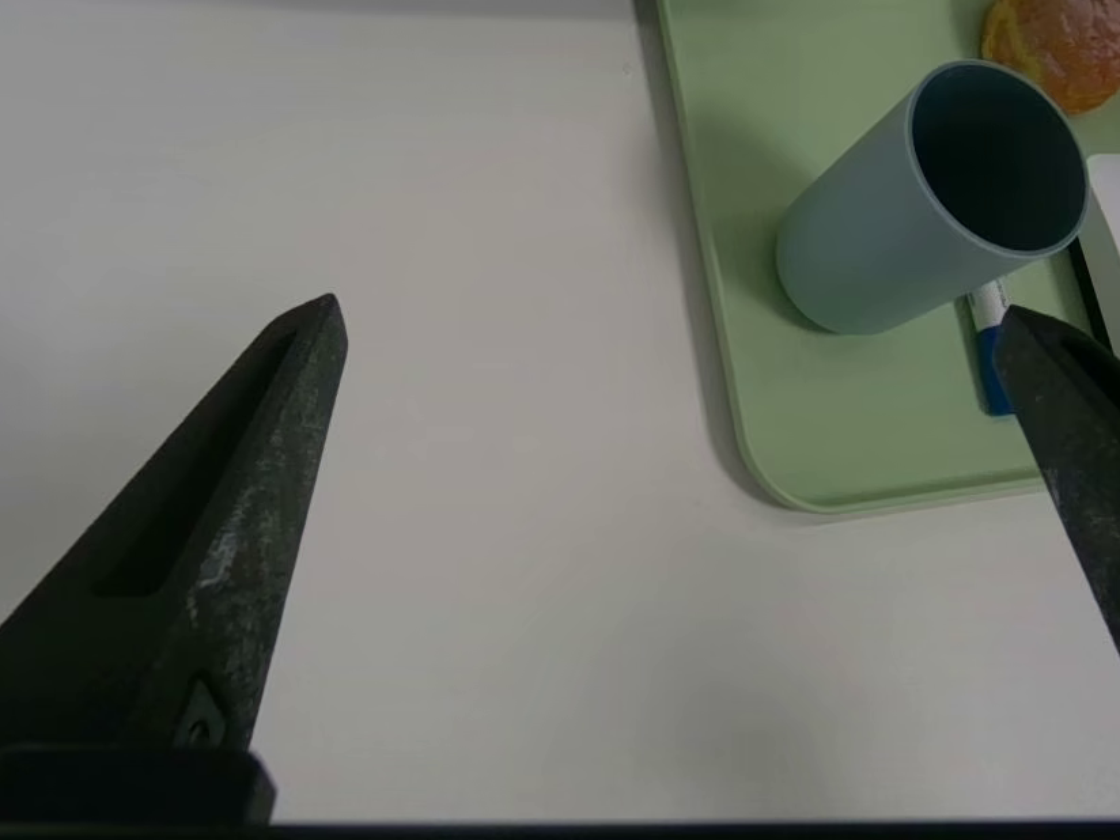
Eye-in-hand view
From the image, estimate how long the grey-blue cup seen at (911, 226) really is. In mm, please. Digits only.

111

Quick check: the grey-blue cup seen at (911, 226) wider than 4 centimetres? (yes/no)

Yes.

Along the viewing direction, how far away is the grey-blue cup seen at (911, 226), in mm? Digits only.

284

